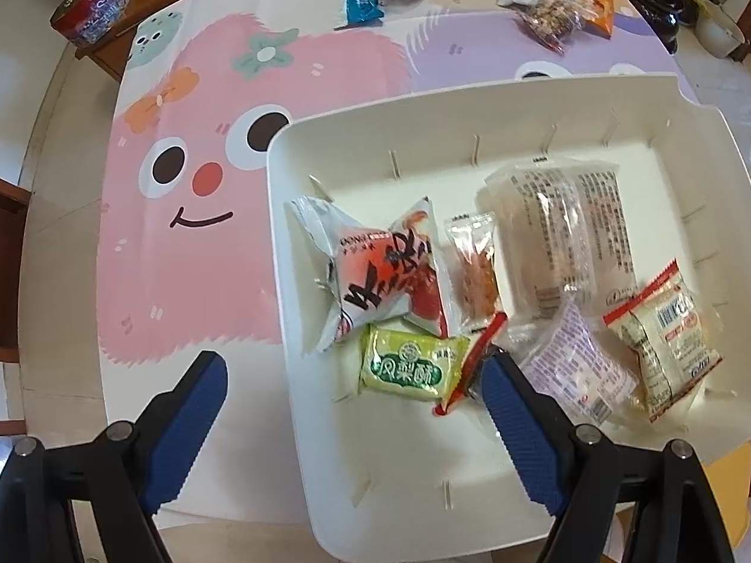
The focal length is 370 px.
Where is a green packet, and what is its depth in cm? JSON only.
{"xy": [409, 366], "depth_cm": 22.1}
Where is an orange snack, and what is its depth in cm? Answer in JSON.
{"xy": [475, 267], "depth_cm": 21.7}
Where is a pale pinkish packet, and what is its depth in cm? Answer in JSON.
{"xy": [579, 369], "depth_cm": 16.6}
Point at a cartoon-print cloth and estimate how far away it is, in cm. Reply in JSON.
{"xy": [209, 106], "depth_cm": 33.2}
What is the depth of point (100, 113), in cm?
139.1
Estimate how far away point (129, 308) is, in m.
0.303
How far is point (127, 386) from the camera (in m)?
0.287
